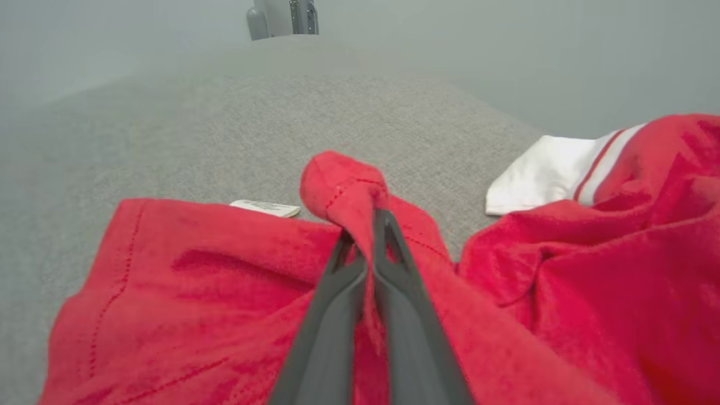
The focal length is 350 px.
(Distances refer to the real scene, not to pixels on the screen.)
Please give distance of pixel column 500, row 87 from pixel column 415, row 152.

around 370 mm

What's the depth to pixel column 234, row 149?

around 249 mm

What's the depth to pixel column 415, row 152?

around 258 mm

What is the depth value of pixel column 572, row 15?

around 427 mm

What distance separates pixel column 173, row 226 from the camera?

around 166 mm

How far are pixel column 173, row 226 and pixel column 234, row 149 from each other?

around 97 mm

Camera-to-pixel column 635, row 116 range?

around 429 mm

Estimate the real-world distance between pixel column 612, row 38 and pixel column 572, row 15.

around 57 mm

